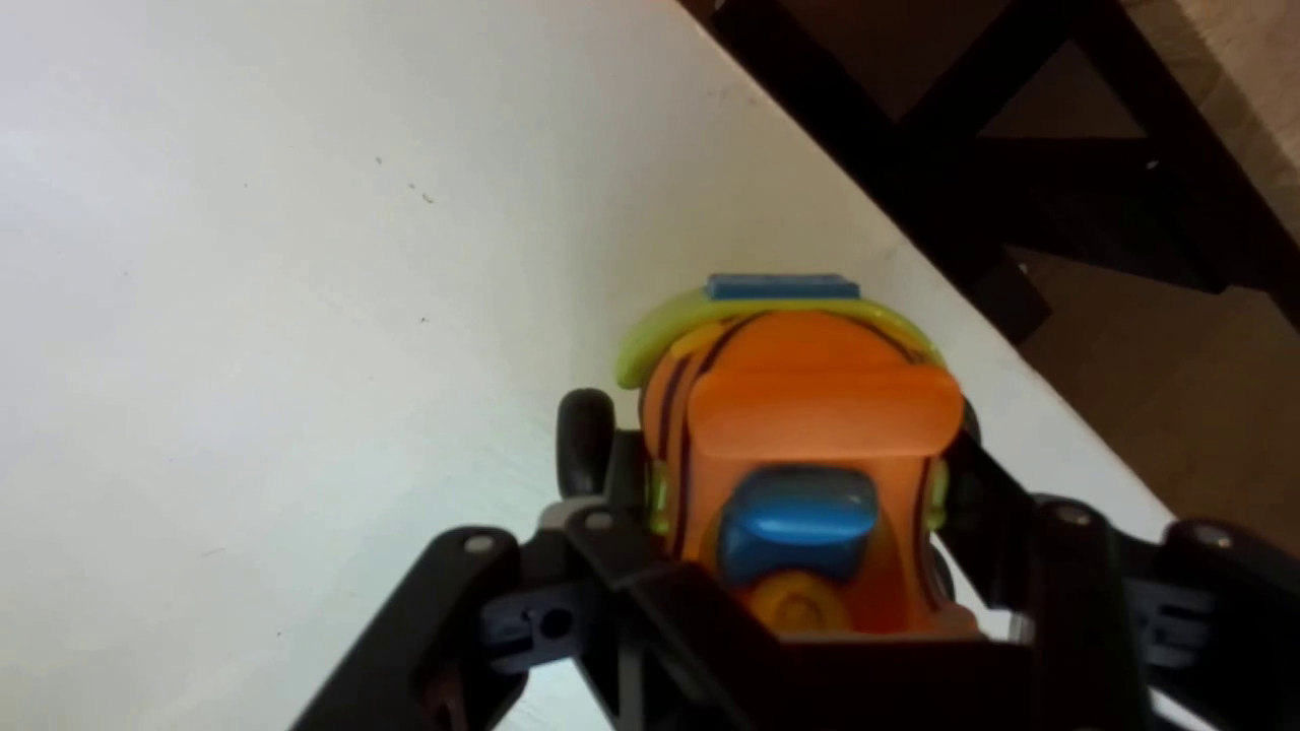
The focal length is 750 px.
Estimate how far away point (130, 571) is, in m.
0.22
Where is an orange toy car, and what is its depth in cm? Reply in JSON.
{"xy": [783, 483], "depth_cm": 13.7}
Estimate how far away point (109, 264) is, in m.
0.20
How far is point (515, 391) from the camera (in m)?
0.21
